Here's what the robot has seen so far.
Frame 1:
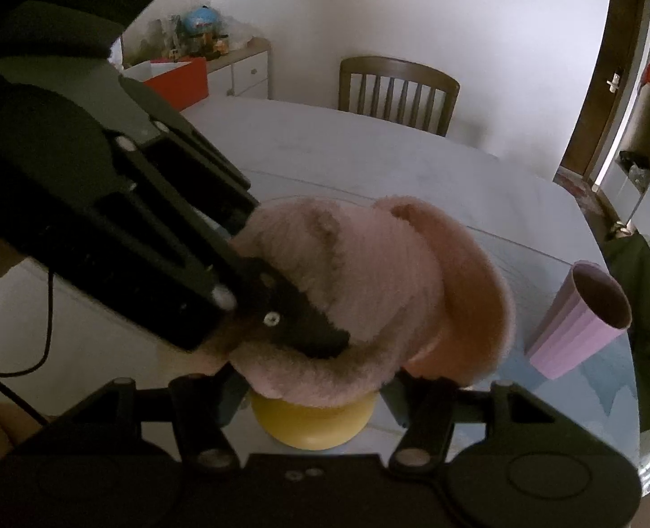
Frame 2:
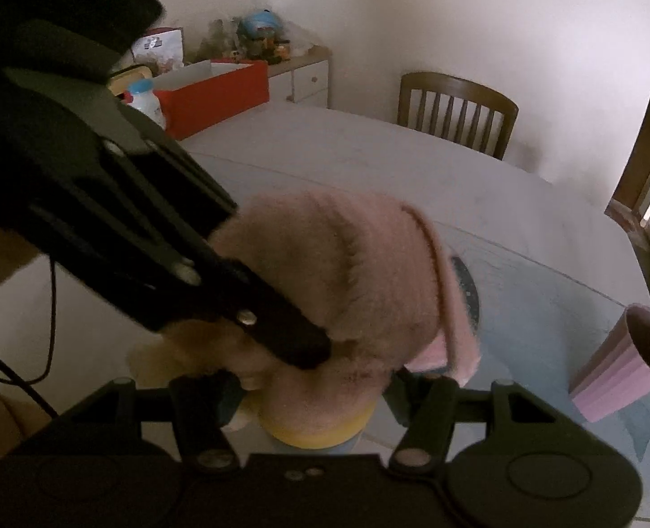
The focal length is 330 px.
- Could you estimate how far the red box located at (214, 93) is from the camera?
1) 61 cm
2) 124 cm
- 1) 61 cm
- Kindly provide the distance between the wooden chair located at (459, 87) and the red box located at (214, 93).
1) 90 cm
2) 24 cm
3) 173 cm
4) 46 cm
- 1) 90 cm
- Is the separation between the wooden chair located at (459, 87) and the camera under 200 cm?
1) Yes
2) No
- 1) Yes
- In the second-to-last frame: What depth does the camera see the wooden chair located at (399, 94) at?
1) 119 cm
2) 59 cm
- 1) 119 cm
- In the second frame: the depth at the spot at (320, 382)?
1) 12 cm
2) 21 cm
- 1) 12 cm
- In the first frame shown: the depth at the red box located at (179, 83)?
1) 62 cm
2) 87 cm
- 1) 62 cm
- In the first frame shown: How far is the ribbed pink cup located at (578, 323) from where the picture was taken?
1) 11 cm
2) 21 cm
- 2) 21 cm
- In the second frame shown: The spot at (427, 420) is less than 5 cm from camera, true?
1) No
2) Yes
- 1) No
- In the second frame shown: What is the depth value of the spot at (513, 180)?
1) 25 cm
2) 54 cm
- 2) 54 cm
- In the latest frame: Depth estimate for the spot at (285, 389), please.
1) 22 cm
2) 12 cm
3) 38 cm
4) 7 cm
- 2) 12 cm
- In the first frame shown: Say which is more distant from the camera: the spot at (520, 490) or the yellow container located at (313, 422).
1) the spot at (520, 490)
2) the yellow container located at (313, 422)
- 2) the yellow container located at (313, 422)
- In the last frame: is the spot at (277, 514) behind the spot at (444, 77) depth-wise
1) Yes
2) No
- 2) No
